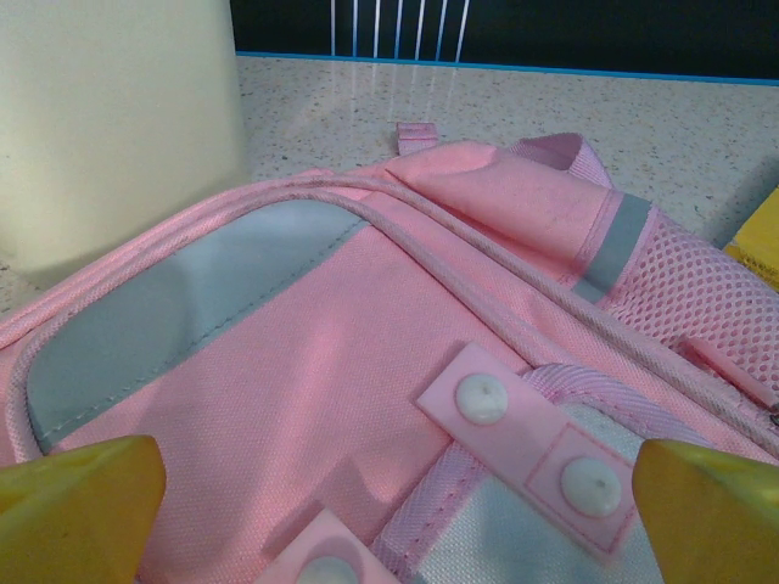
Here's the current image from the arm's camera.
For the fingers to line up with the short pink woven strap near (415, 136), the hand should shift 0.011 m to the right.
The distance from the camera to the short pink woven strap near (415, 136) is 0.309 m.
Per the wrist feed, pointing the jaws at the short pink woven strap near (415, 136) needs a move up.
The bag near (398, 370) lies roughly 0.042 m from the fingertips.
